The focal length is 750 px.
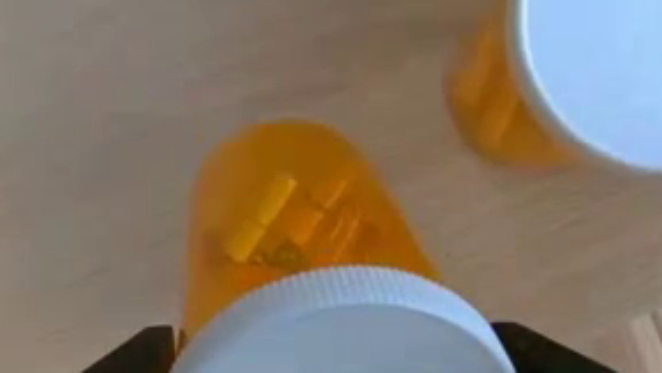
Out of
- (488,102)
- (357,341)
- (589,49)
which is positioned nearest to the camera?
(357,341)

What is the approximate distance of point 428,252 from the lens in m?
0.18

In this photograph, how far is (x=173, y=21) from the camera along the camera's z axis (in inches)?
6.94

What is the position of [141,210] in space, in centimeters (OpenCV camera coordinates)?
(-4.5, 0.6, 17.5)

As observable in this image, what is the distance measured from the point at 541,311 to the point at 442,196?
0.04m

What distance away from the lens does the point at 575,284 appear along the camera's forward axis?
179 mm

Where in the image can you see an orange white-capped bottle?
(313, 261)

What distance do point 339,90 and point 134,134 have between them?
0.163 ft

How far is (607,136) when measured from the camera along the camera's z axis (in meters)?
0.11

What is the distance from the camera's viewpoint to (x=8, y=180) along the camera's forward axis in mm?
173

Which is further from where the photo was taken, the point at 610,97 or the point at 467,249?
the point at 467,249

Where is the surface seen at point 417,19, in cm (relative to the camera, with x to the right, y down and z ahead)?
(2.0, -3.9, 17.9)

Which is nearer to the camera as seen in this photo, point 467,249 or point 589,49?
point 589,49

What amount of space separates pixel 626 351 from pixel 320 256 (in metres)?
0.26

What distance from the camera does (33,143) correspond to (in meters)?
0.17

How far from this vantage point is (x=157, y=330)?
0.328 ft

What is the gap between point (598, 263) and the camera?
179mm
